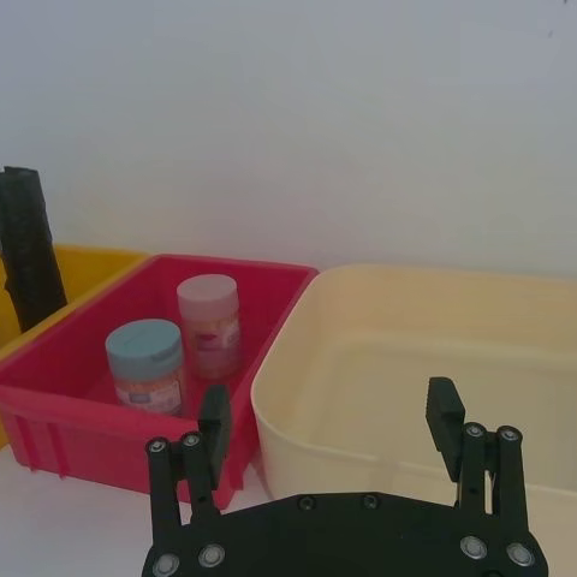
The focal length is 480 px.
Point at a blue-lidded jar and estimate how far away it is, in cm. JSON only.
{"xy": [144, 351], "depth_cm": 31.0}
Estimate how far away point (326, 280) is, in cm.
44.2
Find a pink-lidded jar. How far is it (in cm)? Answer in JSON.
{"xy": [208, 301], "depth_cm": 37.9}
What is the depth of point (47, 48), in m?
0.509
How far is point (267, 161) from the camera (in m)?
0.502
